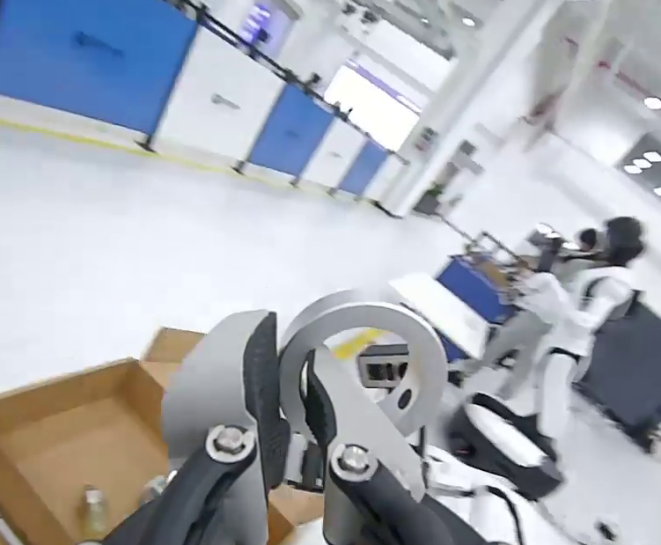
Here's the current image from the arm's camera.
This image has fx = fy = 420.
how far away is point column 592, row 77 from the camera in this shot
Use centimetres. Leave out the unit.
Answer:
747
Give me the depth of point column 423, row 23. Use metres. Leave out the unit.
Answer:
6.78
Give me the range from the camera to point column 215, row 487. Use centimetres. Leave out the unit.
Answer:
8
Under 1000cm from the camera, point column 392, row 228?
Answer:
Yep
